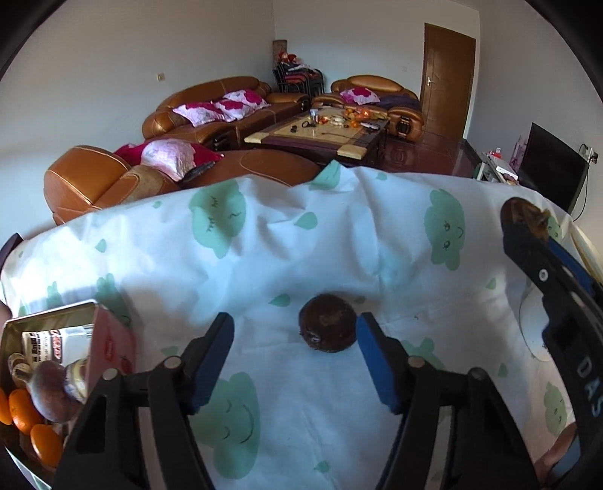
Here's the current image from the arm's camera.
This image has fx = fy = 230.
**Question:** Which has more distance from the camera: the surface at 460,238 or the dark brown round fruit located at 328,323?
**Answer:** the surface at 460,238

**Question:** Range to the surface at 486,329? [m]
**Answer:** 0.134 meters

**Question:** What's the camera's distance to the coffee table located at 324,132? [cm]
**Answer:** 138.7 centimeters

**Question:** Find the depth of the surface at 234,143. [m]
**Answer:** 1.863 meters

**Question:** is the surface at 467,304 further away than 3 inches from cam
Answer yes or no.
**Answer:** yes

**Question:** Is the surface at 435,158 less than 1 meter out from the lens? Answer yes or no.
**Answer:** no

